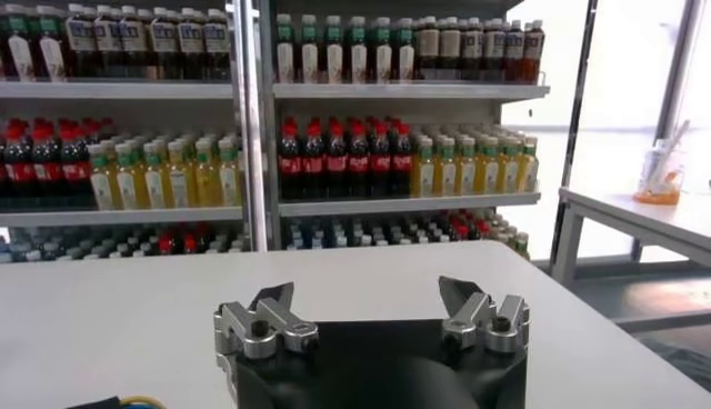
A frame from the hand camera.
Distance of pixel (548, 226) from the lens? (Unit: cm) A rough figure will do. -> 189 centimetres
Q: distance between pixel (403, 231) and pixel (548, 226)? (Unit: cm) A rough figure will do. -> 98 centimetres
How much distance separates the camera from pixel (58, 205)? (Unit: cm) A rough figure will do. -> 107 centimetres
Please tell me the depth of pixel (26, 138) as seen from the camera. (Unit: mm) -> 1035 millimetres
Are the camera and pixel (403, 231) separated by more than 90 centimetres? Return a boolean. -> true
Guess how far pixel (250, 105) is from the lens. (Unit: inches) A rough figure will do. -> 37 inches
